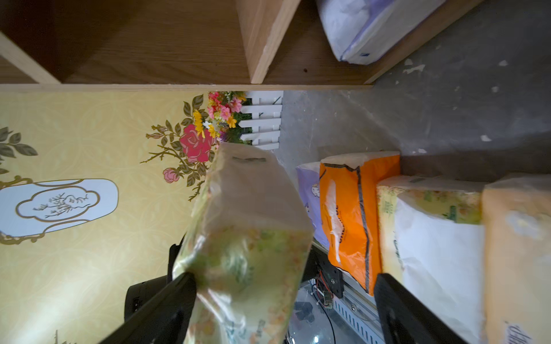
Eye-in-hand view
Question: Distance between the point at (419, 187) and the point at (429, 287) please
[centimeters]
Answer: It comes to 8 cm.

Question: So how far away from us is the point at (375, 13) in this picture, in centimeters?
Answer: Maybe 16 cm.

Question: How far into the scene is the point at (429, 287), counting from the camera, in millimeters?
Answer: I'd estimate 170 mm.

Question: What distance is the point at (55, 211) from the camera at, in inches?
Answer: 20 in from the camera.

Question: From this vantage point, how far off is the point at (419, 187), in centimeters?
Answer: The depth is 19 cm.

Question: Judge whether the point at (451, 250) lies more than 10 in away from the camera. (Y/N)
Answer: N

